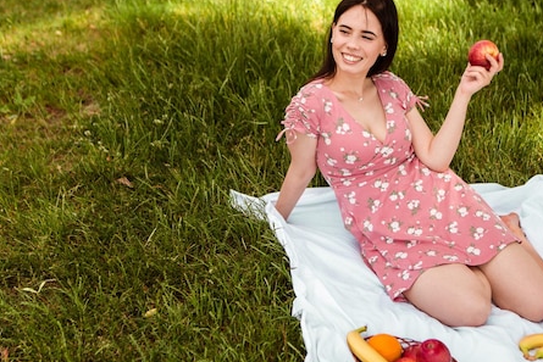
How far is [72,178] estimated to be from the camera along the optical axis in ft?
13.1

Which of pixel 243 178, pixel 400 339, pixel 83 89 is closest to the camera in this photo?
pixel 400 339

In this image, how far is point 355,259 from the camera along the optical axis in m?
3.44

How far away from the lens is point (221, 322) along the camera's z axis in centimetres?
305

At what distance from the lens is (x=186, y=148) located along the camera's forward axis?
4151 millimetres

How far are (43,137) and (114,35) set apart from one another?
4.12 ft

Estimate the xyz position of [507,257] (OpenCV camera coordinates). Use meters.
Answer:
(1.05, 0.34, 3.17)

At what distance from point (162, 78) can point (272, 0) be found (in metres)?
1.29

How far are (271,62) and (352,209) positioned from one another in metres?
1.58

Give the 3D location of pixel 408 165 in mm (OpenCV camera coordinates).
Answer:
(645, -75, 3387)

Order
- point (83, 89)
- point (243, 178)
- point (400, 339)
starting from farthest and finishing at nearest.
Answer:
point (83, 89)
point (243, 178)
point (400, 339)

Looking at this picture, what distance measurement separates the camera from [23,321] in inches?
119

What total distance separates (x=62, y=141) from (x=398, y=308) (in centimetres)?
232

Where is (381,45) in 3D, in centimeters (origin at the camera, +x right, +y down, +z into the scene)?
(48, -59, 314)

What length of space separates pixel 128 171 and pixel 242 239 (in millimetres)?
873

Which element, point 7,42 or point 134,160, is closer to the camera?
point 134,160

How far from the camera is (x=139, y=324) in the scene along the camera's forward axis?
3.08 m

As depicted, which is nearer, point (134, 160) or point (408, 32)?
point (134, 160)

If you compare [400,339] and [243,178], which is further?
[243,178]

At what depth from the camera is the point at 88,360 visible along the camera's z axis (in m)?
2.87

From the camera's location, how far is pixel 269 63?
4610mm

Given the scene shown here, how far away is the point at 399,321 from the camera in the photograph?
3071 millimetres

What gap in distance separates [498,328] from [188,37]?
2.91 m
